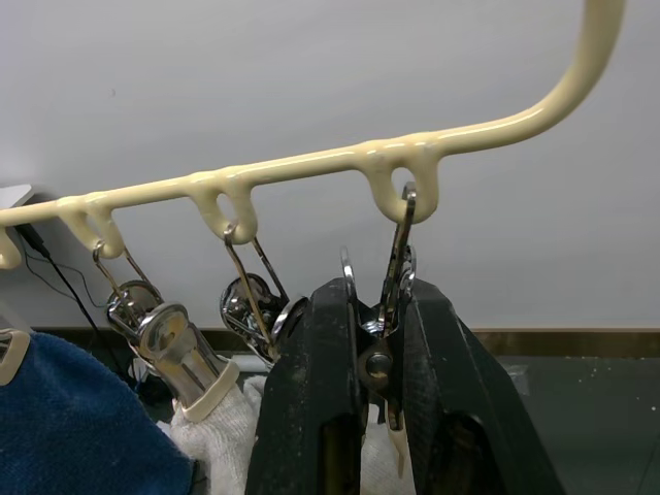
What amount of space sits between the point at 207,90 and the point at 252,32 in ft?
0.439

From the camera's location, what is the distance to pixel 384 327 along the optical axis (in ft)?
0.295

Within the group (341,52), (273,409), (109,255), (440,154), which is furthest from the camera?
(341,52)

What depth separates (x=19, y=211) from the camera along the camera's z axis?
0.139 meters

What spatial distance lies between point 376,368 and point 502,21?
2.134 ft

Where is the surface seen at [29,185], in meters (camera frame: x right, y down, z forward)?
(-0.673, -0.130, 0.886)

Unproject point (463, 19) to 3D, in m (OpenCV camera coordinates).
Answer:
(0.194, -0.330, 0.587)

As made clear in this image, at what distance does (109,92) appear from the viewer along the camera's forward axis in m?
0.749

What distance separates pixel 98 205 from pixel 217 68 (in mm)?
657

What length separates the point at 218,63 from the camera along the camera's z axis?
0.687 m

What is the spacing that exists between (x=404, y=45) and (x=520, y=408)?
0.654 meters

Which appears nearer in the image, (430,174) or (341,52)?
(430,174)

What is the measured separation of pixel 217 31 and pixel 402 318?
706 mm

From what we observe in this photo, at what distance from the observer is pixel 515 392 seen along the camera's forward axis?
0.213 feet

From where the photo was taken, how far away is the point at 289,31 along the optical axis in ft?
2.089

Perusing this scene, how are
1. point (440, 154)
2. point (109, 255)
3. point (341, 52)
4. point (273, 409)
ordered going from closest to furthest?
point (273, 409), point (440, 154), point (109, 255), point (341, 52)

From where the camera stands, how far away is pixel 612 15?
0.250ft

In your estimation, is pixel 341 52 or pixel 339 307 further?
pixel 341 52

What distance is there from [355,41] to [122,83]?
0.438 metres

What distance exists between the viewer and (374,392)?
88 millimetres

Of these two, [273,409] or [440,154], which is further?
[440,154]

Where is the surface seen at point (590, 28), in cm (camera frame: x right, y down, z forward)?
(5.0, -4.2, 7.8)

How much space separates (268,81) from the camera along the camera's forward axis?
2.262 ft
